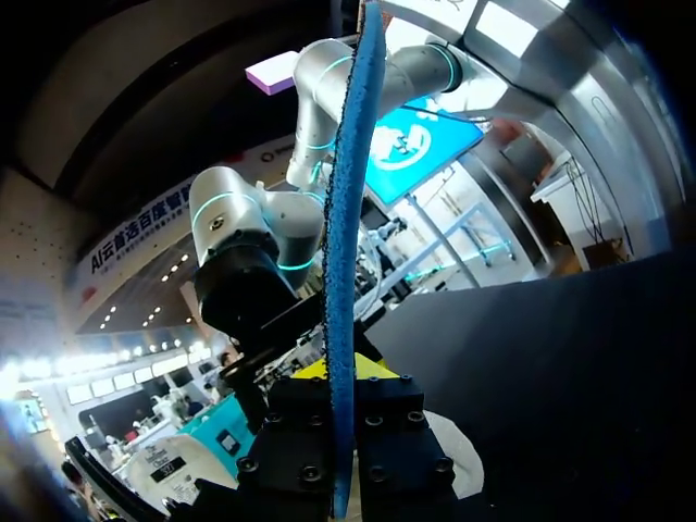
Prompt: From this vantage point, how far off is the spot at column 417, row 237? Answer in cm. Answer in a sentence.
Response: Seen from the camera, the spot at column 417, row 237 lies at a depth of 421 cm.

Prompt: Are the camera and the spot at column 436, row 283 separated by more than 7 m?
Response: nope

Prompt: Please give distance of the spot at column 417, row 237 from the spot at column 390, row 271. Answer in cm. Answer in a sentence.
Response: Going straight from the spot at column 417, row 237 to the spot at column 390, row 271 covers 144 cm.

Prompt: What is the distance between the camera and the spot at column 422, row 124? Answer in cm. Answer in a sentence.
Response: In camera coordinates, the spot at column 422, row 124 has a depth of 140 cm.

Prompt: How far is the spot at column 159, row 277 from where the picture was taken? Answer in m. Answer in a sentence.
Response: From where the picture was taken, the spot at column 159, row 277 is about 5.42 m away.

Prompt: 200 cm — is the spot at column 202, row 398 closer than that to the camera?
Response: nope

